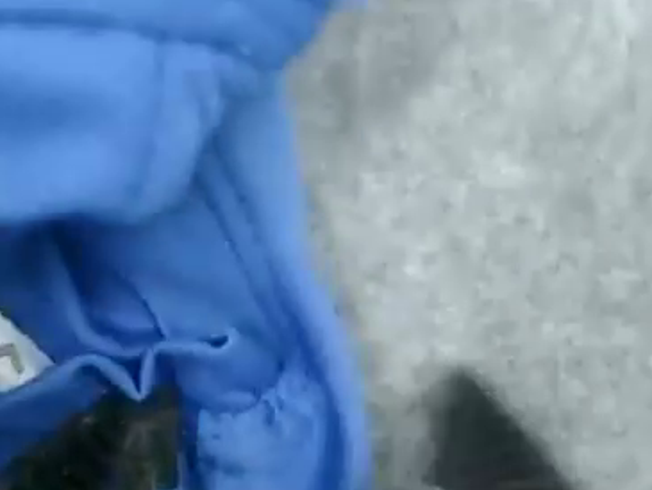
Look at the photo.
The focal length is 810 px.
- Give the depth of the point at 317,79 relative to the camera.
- 4.1 inches
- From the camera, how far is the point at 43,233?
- 4.1 inches
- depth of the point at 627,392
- 4.9 inches
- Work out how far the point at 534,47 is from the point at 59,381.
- 3.0 inches
